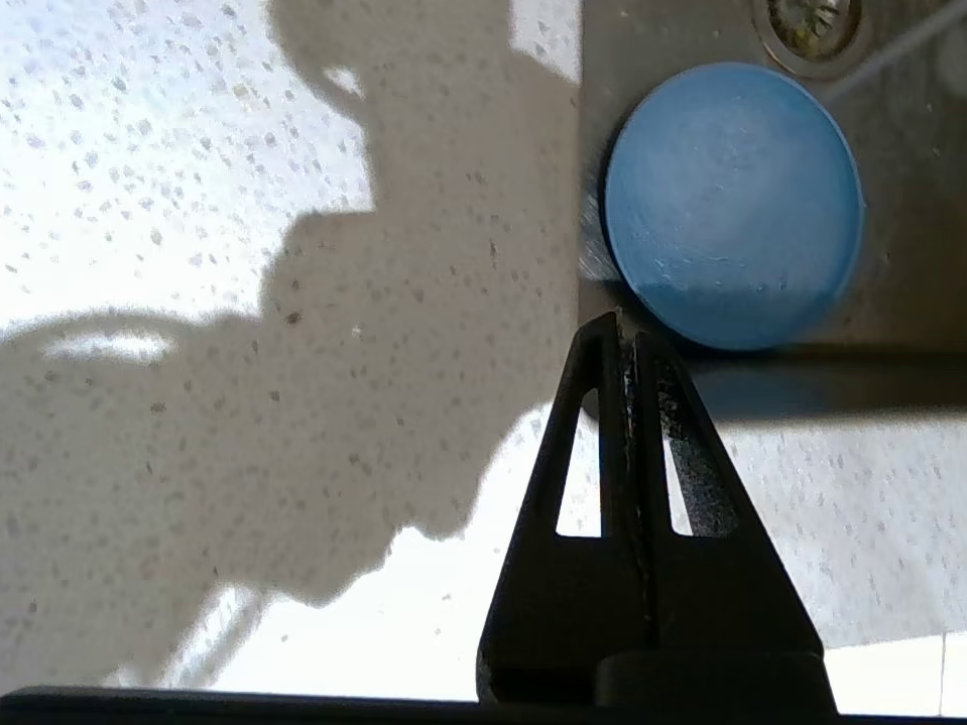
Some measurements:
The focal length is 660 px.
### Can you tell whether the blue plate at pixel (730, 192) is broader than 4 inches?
Yep

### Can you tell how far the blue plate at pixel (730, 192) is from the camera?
Estimated at 18.5 inches.

